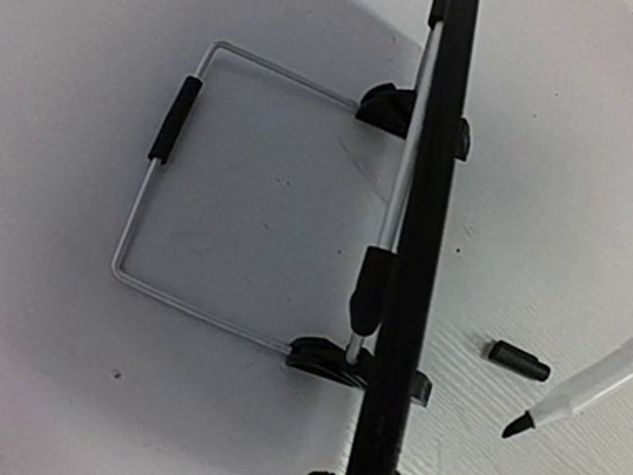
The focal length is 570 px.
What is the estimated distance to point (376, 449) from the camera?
7.1 cm

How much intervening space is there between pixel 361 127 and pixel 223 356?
163 mm

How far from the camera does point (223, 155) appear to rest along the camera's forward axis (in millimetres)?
309

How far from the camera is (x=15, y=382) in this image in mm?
237

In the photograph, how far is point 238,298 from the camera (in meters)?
0.286

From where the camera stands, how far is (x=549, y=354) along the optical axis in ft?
1.098

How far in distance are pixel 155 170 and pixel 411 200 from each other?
0.240 metres

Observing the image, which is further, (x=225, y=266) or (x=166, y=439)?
(x=225, y=266)

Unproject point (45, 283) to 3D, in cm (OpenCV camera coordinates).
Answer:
(-13.3, 2.4, 25.7)

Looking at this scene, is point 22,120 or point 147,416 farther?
point 22,120

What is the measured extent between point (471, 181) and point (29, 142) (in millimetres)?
269

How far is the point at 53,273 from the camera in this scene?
260 mm

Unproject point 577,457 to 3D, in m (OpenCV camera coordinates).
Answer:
(0.164, 0.143, 0.317)

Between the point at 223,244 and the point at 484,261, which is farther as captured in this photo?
the point at 484,261

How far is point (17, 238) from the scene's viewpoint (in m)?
0.258

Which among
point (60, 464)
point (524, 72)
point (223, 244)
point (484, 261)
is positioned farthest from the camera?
point (524, 72)

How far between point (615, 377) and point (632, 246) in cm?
32.5

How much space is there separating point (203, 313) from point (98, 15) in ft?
0.627

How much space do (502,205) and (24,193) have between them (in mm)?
290

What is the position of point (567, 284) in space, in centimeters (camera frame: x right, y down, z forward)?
(16.9, 3.4, 35.7)

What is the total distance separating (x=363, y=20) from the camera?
14.76 inches

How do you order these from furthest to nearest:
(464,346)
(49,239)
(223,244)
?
(464,346) → (223,244) → (49,239)

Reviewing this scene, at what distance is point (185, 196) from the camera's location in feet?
0.966
